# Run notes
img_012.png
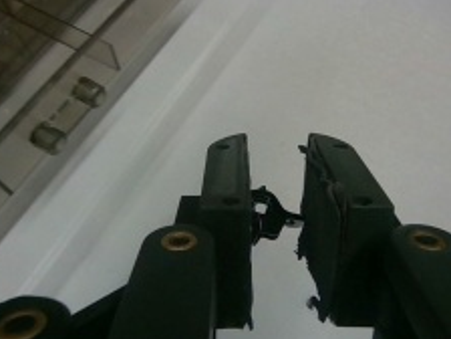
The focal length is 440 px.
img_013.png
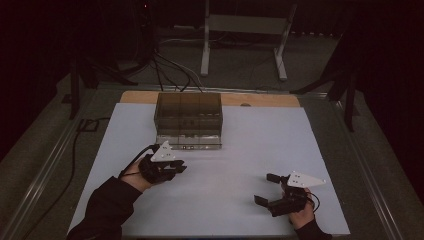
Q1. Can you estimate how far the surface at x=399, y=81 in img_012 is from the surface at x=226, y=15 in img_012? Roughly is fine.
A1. 107 millimeters

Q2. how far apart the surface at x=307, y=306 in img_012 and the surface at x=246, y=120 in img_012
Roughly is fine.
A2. 95 millimeters

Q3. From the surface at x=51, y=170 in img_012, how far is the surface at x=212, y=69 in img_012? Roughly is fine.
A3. 99 millimeters

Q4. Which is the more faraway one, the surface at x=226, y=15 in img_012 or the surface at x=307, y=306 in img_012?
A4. the surface at x=226, y=15 in img_012

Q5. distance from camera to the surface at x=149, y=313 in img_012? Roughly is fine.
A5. 58 millimeters

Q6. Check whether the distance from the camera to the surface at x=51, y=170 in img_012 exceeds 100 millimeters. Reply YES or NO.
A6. YES

